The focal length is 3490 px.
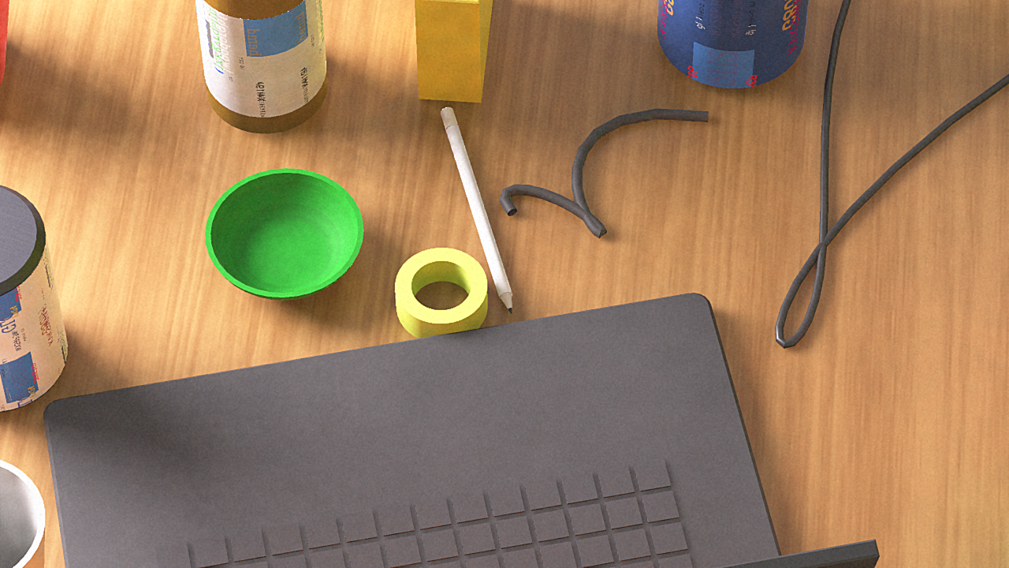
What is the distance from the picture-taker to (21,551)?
5.706ft

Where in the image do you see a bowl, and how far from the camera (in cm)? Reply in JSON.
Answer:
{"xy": [284, 233], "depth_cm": 188.1}

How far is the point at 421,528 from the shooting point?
176.5cm

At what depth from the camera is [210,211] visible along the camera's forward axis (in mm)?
1894

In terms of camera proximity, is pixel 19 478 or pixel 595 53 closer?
pixel 19 478

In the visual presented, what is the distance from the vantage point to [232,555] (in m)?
1.758

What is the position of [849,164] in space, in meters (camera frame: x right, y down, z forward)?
(0.189, -0.065, 1.910)

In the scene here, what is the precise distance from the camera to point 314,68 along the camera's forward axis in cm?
190.2

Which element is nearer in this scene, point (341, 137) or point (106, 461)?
point (106, 461)

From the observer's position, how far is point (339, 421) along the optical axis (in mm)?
1803

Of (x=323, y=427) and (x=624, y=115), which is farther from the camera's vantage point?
(x=624, y=115)

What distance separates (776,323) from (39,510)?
1.355 ft

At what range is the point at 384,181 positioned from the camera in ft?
6.252

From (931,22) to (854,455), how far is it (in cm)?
29.3

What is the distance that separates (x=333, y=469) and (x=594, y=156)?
0.250 m

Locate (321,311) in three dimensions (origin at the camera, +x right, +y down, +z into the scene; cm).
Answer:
(-9.8, 1.4, 185.7)

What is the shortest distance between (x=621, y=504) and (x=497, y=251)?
17.4cm

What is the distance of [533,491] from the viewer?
1777 millimetres
